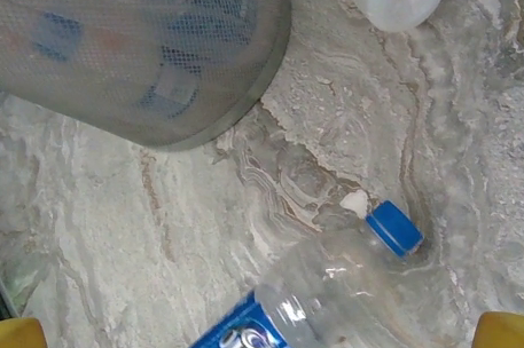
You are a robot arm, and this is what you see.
**Question:** If you convert top-origin pixel y to y-up coordinates using y' = height - y, which has the larger y', the blue cap located at (388, 220) or the blue-capped bottle located at (319, 293)?
**Answer:** the blue cap

**Question:** If you scatter-plot the objects' pixel coordinates on matplotlib's default y-up axes without inverting them, which of the blue cap located at (388, 220) or the blue-capped bottle located at (319, 293) is plotted lower?
**Answer:** the blue cap

**Question:** If you faced the camera, which of your ears, right or left, would be farther from the blue cap located at (388, 220)?
**Answer:** right

